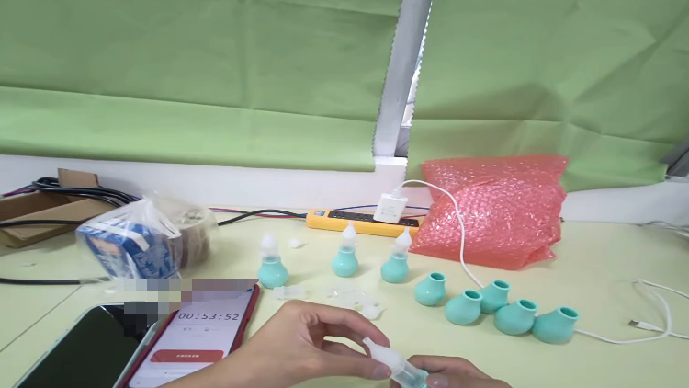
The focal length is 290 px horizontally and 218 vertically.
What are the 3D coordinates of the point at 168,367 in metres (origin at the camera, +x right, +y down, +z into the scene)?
(-0.155, 0.197, 0.217)

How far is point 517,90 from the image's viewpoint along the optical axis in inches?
20.42

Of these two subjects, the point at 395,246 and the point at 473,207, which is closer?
the point at 395,246

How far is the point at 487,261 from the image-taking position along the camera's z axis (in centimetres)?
42.6

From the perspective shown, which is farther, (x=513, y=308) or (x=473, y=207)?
(x=473, y=207)

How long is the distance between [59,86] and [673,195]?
1274mm

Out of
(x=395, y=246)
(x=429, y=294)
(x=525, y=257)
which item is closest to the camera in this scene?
(x=429, y=294)

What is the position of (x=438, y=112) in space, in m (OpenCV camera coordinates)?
(0.160, -0.173, 0.550)

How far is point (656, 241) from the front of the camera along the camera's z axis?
1.976 ft

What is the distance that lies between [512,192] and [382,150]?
10.92 inches

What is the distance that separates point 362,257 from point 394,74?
41.8cm

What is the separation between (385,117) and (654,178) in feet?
1.987

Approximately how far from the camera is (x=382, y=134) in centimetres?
62.8

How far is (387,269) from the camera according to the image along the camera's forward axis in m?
0.373

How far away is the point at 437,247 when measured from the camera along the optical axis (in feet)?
1.463

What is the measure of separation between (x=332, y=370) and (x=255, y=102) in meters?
0.598

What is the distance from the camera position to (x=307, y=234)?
19.37 inches

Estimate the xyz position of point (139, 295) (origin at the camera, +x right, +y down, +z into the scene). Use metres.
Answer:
(-0.231, 0.149, 0.305)

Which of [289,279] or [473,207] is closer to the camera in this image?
[289,279]

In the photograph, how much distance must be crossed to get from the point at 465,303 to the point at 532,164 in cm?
34.9

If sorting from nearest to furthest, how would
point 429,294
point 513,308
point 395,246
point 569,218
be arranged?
point 513,308, point 429,294, point 395,246, point 569,218

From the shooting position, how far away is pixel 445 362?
19.4 centimetres

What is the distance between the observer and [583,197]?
659 mm
